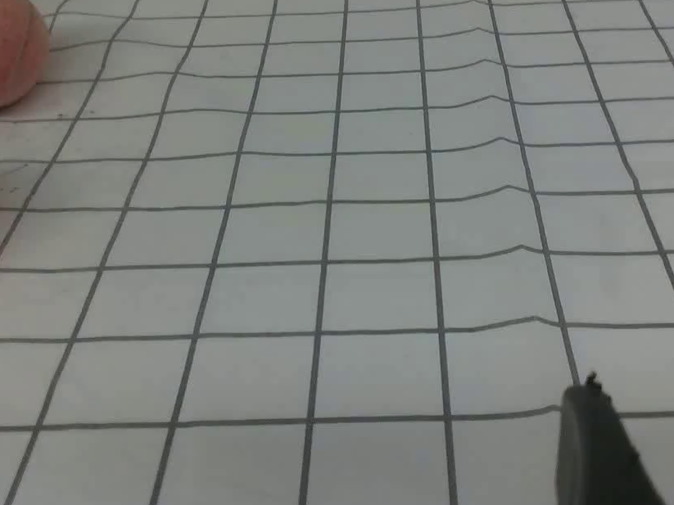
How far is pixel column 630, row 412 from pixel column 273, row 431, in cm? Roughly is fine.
12 centimetres
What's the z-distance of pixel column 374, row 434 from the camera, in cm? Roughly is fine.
25 centimetres
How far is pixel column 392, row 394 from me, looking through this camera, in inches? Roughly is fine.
10 inches
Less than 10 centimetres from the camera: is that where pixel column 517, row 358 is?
no
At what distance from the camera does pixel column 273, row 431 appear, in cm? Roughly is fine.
26 centimetres
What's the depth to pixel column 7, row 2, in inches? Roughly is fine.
16 inches
